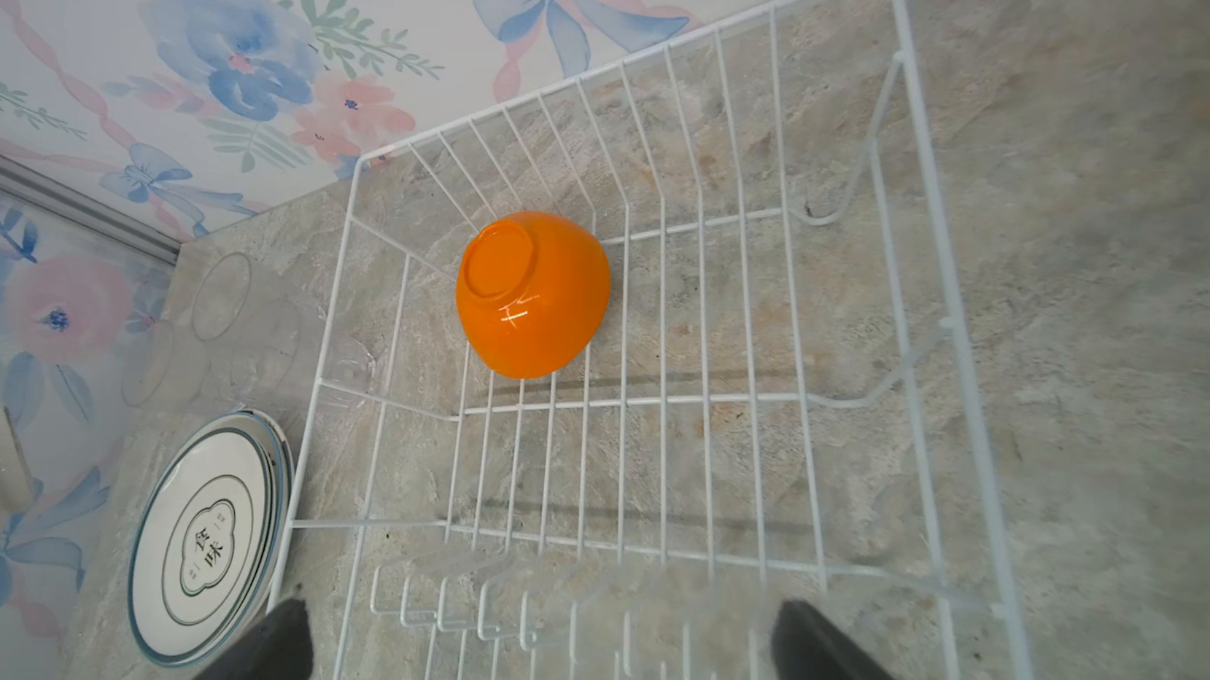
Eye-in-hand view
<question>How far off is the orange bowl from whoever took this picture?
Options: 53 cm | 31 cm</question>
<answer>31 cm</answer>
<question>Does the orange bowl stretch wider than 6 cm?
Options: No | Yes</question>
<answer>Yes</answer>
